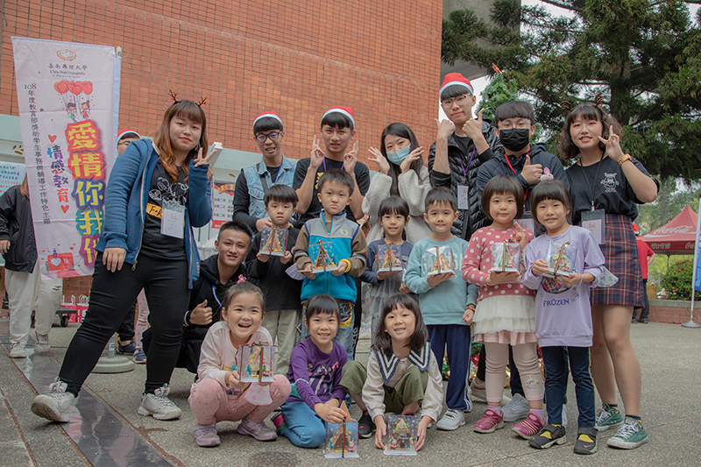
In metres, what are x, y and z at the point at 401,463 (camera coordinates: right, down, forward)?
(0.24, 1.09, 2.41)

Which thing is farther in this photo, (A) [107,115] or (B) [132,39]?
(B) [132,39]

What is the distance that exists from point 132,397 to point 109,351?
1342 mm

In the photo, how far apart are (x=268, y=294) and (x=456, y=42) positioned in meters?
11.9

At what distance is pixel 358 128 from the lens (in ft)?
35.8

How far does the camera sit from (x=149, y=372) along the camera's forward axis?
3.09m

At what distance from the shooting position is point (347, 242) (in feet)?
11.9

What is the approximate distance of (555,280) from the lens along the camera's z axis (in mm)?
2814

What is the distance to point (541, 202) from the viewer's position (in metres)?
2.96

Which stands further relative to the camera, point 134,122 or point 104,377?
point 134,122

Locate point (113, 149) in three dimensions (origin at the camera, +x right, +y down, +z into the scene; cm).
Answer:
(-195, -69, 418)

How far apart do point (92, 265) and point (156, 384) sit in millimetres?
1558

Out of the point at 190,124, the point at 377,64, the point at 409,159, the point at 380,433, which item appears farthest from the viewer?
the point at 377,64

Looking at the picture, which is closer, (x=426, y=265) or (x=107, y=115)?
(x=426, y=265)

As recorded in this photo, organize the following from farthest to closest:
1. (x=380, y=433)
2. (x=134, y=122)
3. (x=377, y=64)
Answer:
(x=377, y=64) > (x=134, y=122) > (x=380, y=433)

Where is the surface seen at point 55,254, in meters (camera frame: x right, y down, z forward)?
(-2.34, 0.17, 4.04)

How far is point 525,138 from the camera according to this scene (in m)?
3.43

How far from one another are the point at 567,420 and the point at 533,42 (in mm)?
13292

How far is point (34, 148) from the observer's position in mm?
4020

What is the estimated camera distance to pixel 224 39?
9516mm

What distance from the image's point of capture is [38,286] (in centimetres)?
514

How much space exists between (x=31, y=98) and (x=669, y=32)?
42.5ft

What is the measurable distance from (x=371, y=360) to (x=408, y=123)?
9.41m
